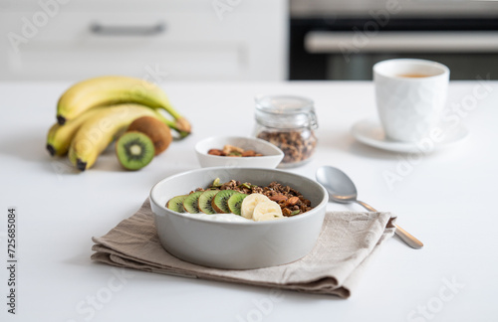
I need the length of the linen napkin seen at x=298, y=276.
260 mm
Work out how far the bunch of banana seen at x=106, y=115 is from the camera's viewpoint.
1158 mm
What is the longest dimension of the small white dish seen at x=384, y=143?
138 mm
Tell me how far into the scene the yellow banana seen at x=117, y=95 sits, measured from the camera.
1212 mm
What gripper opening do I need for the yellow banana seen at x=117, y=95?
36 mm
